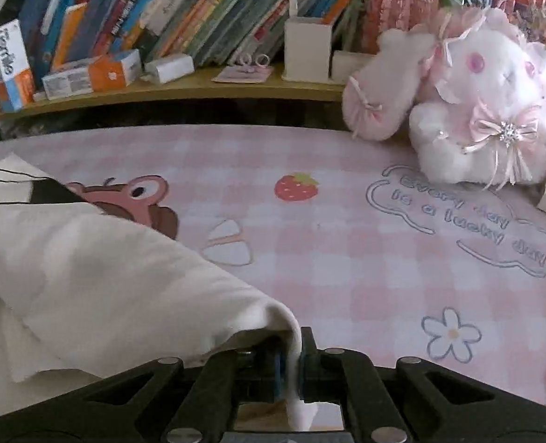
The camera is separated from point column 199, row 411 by 0.061 m.
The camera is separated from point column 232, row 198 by 0.293 m.
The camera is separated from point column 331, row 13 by 0.320 m.
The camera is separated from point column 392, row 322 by 0.206 m.
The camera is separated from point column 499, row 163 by 0.264 m.
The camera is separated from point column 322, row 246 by 0.254 m.
